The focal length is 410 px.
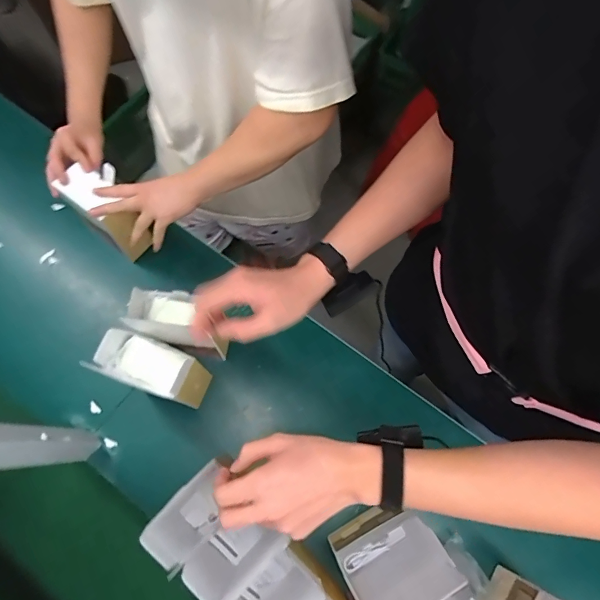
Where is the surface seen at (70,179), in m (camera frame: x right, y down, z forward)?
(-0.396, -0.208, 0.706)

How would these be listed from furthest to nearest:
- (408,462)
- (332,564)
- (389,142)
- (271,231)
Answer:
(389,142) > (271,231) > (332,564) > (408,462)

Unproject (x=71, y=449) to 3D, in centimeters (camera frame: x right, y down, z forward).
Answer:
(-34.9, 22.9, 62.5)

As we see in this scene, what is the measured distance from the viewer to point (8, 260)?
1247 millimetres

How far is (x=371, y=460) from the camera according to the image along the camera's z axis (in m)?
0.40

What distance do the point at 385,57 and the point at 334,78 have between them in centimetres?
117.9

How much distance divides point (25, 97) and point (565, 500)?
158.9 centimetres

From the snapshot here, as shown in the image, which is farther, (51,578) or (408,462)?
(51,578)

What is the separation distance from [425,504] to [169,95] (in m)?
0.66

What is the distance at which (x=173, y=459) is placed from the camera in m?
0.70

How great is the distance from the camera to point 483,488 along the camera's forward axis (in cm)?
36.4

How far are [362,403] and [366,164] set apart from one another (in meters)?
1.11

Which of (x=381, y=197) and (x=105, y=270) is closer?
(x=381, y=197)

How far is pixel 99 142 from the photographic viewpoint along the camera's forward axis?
759mm

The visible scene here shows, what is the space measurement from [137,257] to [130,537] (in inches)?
21.28

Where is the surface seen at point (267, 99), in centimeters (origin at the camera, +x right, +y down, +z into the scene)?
(-4.1, -25.2, 51.2)

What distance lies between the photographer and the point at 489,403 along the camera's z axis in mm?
540

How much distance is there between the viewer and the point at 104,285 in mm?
821

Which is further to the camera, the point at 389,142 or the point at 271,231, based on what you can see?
the point at 389,142

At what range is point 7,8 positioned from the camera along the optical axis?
6.326 ft

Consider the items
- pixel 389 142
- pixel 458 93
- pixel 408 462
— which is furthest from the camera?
pixel 389 142

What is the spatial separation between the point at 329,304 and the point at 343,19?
0.32 meters

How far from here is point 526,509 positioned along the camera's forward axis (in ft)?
1.16
